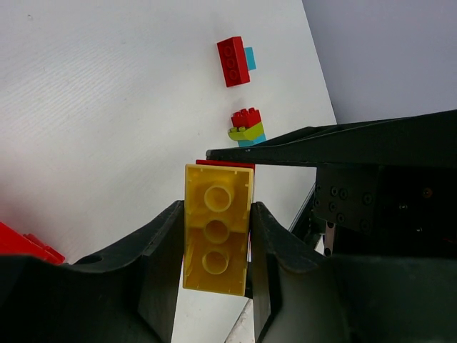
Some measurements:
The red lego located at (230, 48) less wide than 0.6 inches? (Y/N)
N
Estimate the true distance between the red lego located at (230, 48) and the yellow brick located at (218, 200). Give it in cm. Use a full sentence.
The real-world distance between the red lego located at (230, 48) and the yellow brick located at (218, 200) is approximately 31.6 centimeters.
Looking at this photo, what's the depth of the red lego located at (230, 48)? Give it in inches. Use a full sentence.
From the viewpoint of this photo, the red lego located at (230, 48) is 15.1 inches away.
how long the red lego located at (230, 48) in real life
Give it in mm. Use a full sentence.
Tip to tip, the red lego located at (230, 48) measures about 62 millimeters.
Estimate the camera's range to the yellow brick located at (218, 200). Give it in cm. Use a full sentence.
The distance from the camera to the yellow brick located at (218, 200) is 13.1 centimeters.
